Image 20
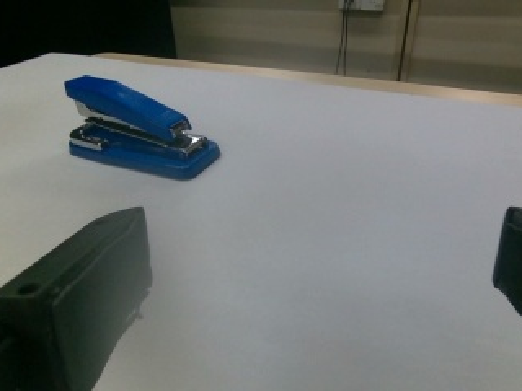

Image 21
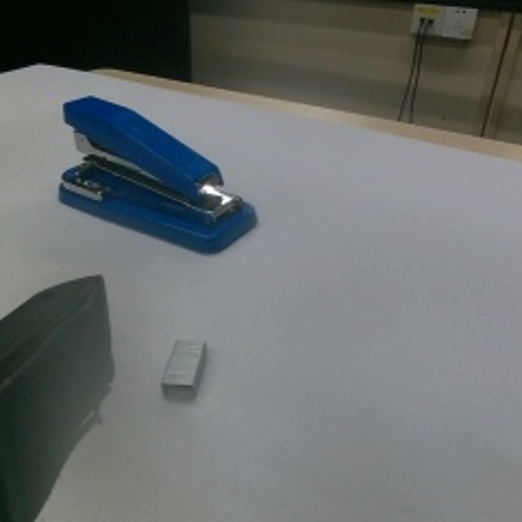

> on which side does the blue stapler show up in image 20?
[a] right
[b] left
b
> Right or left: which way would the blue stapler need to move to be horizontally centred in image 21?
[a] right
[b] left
a
